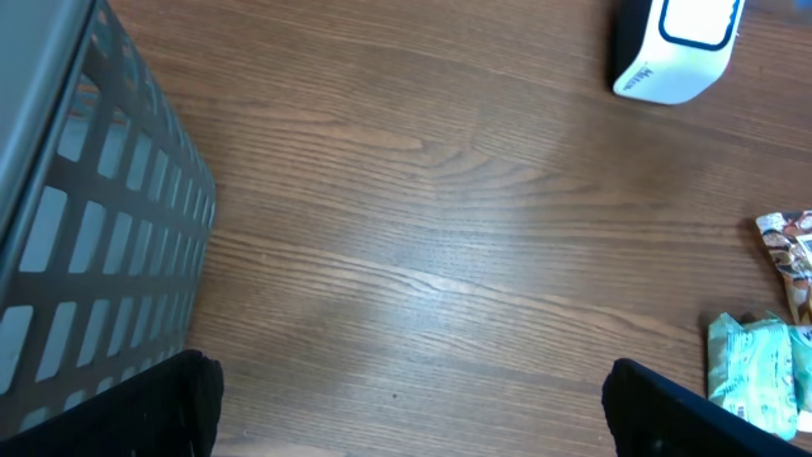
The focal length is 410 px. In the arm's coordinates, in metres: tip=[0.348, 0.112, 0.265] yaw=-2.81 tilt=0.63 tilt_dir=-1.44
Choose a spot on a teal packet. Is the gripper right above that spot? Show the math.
Teal packet: pixel (751, 385)
Going straight down, the gripper lands at: (359, 318)
Error right in the picture ≈ 0.362 m
Error up in the picture ≈ -0.059 m
Picture right, in the arm's axes = (cos(yaw), sin(yaw)) = (cos(-2.81), sin(-2.81)) = (-0.946, -0.326)
Picture up, in the arm's axes = (-sin(yaw), cos(yaw)) = (0.326, -0.946)
Move = error right × picture right + error up × picture up = 0.362 × (-0.946, -0.326) + (-0.059) × (0.326, -0.946) = (-0.362, -0.062) m
New position = tip + move = (0.348, 0.112) + (-0.362, -0.062) = (-0.014, 0.050) m
Distance to move = √((-0.362)² + (-0.062)²) = 0.367 m
Lined up (within 0.02 m)? 0.367 ≥ 0.02, so no
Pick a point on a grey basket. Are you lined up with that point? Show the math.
Grey basket: pixel (108, 183)
Going straight down, the gripper lands at: (359, 318)
Error right in the picture ≈ -0.103 m
Error up in the picture ≈ 0.059 m
Picture right, in the arm's axes = (cos(yaw), sin(yaw)) = (cos(-2.81), sin(-2.81)) = (-0.946, -0.326)
Picture up, in the arm's axes = (-sin(yaw), cos(yaw)) = (0.326, -0.946)
Move = error right × picture right + error up × picture up = -0.103 × (-0.946, -0.326) + 0.059 × (0.326, -0.946) = (0.117, -0.022) m
New position = tip + move = (0.348, 0.112) + (0.117, -0.022) = (0.465, 0.090) m
Distance to move = √(0.117² + (-0.022)²) = 0.119 m
Lined up (within 0.02 m)? 0.119 ≥ 0.02, so no
